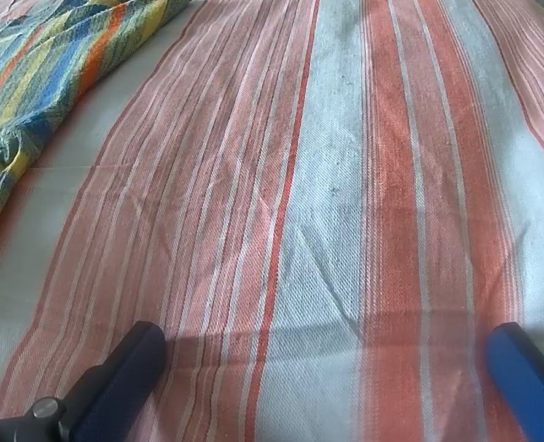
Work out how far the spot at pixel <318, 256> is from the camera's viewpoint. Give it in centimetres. 11.7 centimeters
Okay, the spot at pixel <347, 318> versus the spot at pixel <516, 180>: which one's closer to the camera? The spot at pixel <347, 318>
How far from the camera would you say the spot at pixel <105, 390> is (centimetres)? 7.3 centimeters
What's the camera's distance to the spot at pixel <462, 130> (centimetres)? 14.4 centimeters
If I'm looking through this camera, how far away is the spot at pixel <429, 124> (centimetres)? 14.7 centimeters
